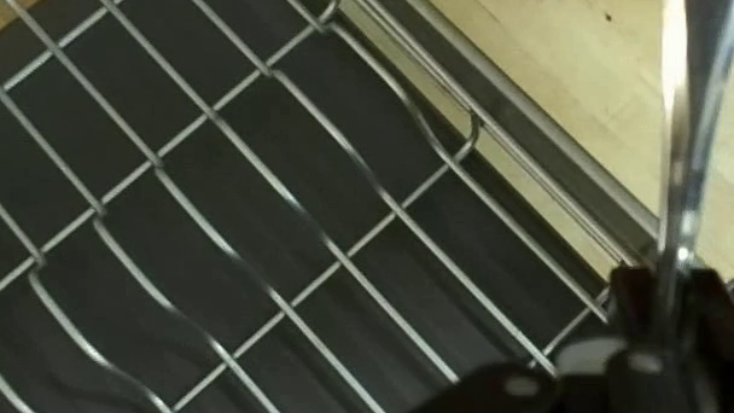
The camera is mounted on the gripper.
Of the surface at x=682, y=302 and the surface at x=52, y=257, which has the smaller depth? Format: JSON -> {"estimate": "surface at x=682, y=302"}
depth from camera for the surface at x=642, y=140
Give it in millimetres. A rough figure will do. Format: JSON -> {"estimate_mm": 415}
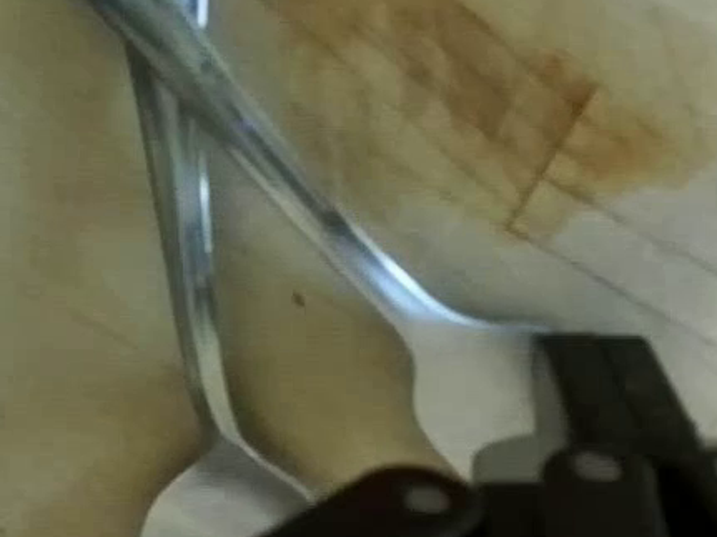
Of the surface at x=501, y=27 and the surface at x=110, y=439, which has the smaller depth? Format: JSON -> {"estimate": "surface at x=501, y=27"}
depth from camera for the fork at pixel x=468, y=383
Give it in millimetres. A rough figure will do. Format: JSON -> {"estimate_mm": 178}
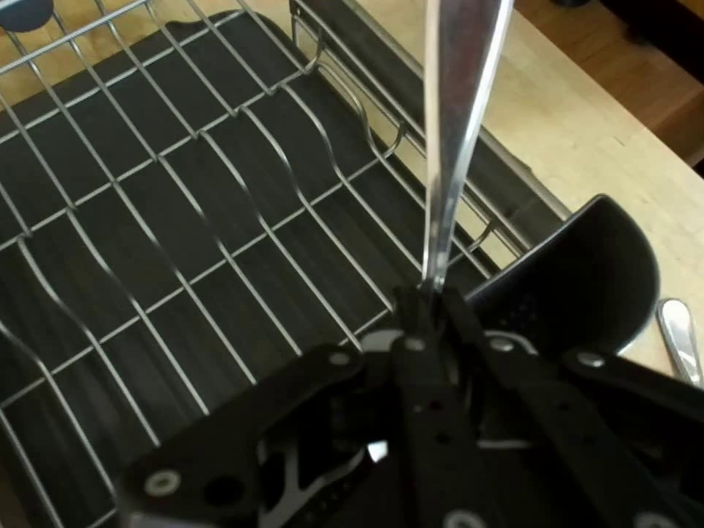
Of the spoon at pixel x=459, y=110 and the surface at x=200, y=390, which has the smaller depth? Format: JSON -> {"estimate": "spoon at pixel x=459, y=110"}
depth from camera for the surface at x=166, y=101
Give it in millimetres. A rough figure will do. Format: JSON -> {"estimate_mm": 363}
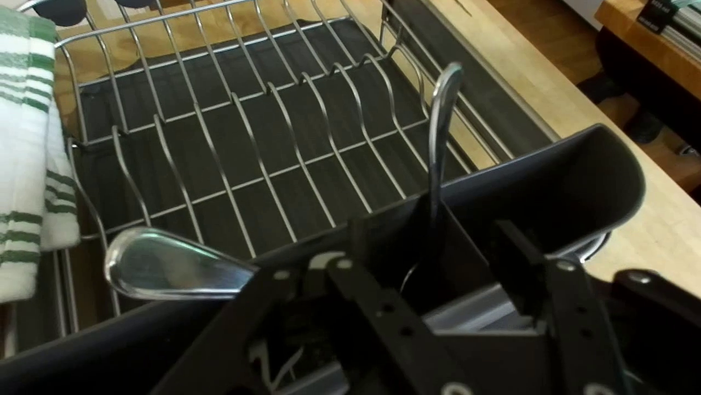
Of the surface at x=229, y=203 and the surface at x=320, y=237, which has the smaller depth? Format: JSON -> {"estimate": "surface at x=320, y=237"}
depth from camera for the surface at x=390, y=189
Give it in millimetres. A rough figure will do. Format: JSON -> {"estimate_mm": 316}
